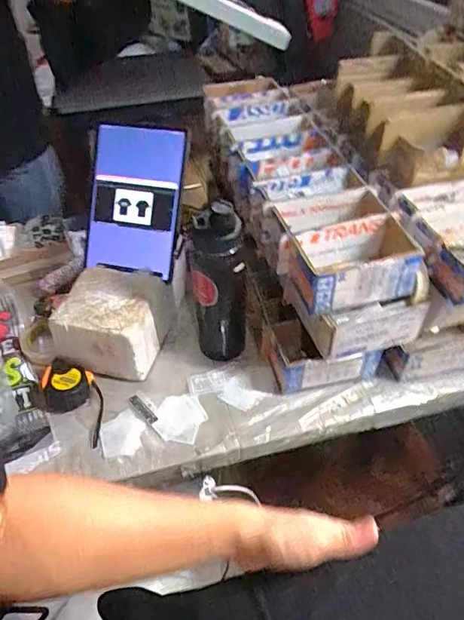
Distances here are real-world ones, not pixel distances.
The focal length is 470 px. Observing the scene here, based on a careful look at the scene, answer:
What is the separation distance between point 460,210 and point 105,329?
0.541 metres

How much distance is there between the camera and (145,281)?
782mm

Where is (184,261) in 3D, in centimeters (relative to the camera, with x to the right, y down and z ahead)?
(-7.8, -7.9, 76.7)

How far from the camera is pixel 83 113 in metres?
1.625

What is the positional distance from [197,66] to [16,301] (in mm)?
1912

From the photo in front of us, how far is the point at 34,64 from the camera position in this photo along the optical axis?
1.746m

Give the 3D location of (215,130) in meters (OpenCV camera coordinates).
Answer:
(-0.035, -0.368, 0.968)

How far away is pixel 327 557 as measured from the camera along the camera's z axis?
415 millimetres

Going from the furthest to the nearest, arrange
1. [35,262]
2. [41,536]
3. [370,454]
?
[370,454] > [35,262] > [41,536]

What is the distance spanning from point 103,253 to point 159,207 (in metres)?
0.128

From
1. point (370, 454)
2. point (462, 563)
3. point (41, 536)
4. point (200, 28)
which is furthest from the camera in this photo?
point (200, 28)

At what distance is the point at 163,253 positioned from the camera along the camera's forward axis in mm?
771

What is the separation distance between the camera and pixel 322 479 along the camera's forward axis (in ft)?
4.591

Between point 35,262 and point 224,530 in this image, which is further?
point 35,262

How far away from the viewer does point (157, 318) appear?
0.809 m

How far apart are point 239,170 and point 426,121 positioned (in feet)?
0.992

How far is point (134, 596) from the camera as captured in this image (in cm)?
45.9

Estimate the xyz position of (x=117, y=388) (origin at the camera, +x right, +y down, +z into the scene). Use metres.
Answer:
(-0.184, 0.126, 0.755)

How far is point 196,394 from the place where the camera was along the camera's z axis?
74.2 centimetres

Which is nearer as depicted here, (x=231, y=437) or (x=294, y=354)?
(x=231, y=437)

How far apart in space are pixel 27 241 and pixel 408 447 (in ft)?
3.672

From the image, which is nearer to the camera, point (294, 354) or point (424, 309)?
point (424, 309)

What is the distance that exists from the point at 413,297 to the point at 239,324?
0.278 meters
